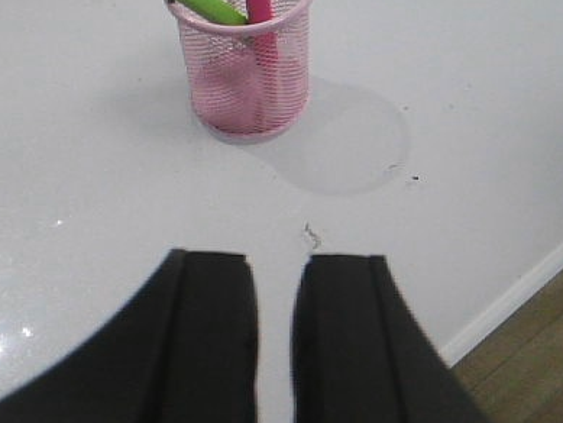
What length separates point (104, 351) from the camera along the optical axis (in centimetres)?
8.7

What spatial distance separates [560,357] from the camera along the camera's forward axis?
116.6 centimetres

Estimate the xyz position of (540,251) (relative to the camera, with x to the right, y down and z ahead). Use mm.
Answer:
(146, 22, 406)

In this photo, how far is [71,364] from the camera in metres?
0.08

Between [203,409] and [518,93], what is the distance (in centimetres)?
43.4

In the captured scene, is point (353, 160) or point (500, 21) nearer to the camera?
point (353, 160)

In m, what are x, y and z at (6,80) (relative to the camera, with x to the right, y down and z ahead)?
(-0.193, -0.092, 0.494)

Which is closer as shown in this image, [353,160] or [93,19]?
[353,160]

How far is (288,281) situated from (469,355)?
103mm

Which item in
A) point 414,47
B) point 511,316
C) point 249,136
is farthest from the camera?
point 414,47

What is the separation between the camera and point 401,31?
0.51 m

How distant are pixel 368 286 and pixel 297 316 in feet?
0.04

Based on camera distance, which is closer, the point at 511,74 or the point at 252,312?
the point at 252,312

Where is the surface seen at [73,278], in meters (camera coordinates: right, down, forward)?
(-0.118, 0.038, 0.408)

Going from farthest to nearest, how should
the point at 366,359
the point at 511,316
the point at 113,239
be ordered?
the point at 113,239
the point at 511,316
the point at 366,359

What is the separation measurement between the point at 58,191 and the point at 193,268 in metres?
0.35

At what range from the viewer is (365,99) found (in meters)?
0.47

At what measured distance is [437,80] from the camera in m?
0.48

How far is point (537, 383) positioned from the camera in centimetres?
114.5

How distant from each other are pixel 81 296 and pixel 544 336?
96.1 centimetres

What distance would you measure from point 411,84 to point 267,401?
23.2 cm

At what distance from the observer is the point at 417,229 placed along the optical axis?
0.42m

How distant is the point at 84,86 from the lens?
1.599ft
